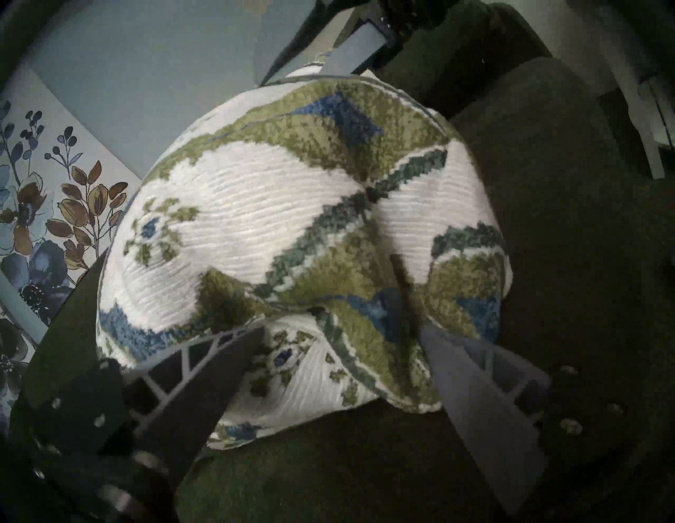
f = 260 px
[request] Camera-to-cushion @ (x=292, y=218) range?
Options: 5.4 cm | 1.9 cm | 9.0 cm | 3.2 cm
[reply] 9.0 cm
[request] Camera-to-point (x=90, y=211) range?
Options: 75.3 cm | 50.3 cm
[reply] 75.3 cm
[request] Camera-to-point (x=229, y=71) range?
Options: 113.5 cm | 170.9 cm
[reply] 113.5 cm
[request] Camera-to-point (x=473, y=79) range?
Options: 16.8 cm | 60.5 cm | 31.9 cm
[reply] 31.9 cm
[request] Camera-to-point (x=497, y=395) range?
Options: 3.7 cm | 6.3 cm | 11.0 cm
[reply] 6.3 cm
[request] Camera-to-point (x=453, y=347) range?
Options: 8.6 cm | 14.0 cm
[reply] 8.6 cm
[request] I want to know how far point (x=158, y=61) is from the camera.
Options: 95.4 cm | 61.3 cm | 148.5 cm | 231.2 cm
[reply] 95.4 cm
